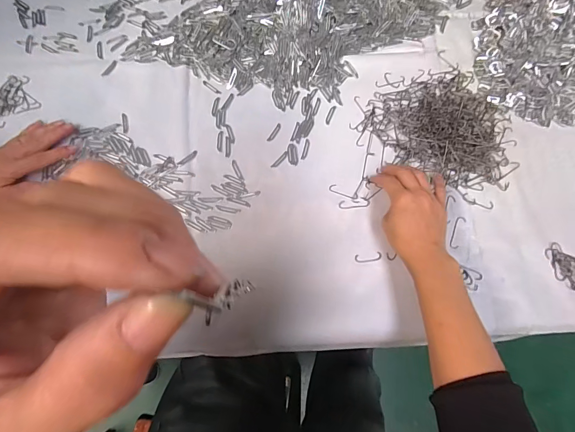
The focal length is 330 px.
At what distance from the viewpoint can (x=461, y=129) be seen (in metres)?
0.45

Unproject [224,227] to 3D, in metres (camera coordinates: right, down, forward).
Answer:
(-0.086, 0.014, 0.445)

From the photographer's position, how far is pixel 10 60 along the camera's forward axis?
486mm

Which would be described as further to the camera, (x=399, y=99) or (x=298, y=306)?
(x=399, y=99)

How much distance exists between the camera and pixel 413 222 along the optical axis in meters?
0.36

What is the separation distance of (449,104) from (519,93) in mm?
104

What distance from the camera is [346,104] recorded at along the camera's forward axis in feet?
1.59

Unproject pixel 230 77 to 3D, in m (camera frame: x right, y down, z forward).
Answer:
(-0.087, -0.212, 0.487)

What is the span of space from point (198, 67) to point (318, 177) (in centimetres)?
25.1

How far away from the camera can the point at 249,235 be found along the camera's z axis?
1.456ft

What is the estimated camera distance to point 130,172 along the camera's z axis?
18.05 inches

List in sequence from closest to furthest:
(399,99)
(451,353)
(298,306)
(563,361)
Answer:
(451,353)
(298,306)
(399,99)
(563,361)

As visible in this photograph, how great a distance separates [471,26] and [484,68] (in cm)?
8.3

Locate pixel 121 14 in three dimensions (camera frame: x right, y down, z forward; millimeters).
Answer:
(-268, -325, 508)

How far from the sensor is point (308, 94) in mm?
486

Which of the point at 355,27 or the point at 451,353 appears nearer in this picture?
the point at 451,353

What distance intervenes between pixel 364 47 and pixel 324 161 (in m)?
0.20

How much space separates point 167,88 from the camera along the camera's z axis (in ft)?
1.59

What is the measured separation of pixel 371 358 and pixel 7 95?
41.19 inches

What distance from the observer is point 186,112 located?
478 millimetres

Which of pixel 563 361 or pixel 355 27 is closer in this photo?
pixel 355 27

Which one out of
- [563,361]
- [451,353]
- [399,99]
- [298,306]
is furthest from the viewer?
[563,361]

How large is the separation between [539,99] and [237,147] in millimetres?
442
